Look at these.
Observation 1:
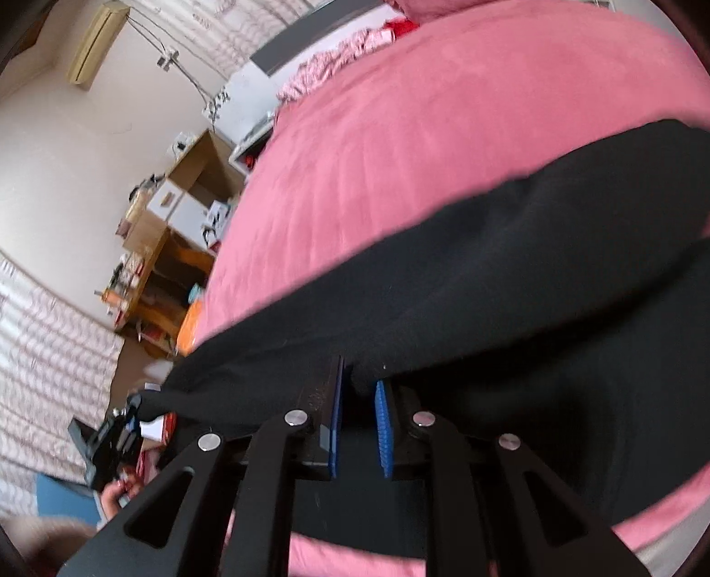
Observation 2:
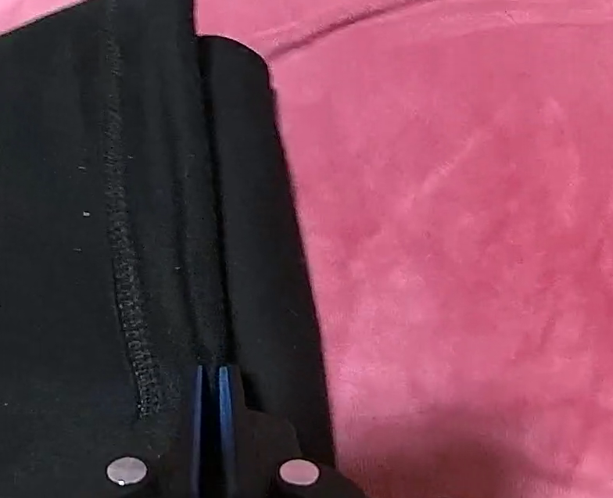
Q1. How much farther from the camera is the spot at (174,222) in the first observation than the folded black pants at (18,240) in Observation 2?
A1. 113.0 cm

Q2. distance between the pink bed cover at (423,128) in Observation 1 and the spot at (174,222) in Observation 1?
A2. about 144.1 cm

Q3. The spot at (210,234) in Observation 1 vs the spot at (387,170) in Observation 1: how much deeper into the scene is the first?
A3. about 105.5 cm

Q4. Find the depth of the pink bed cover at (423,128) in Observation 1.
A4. about 35.0 cm

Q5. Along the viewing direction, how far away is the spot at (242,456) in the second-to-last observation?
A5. about 6.2 cm

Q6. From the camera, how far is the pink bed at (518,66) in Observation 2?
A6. about 19.4 cm

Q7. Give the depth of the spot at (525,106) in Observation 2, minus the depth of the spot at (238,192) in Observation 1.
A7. -190.1 cm

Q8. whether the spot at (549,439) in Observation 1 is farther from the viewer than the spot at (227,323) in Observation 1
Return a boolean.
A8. false

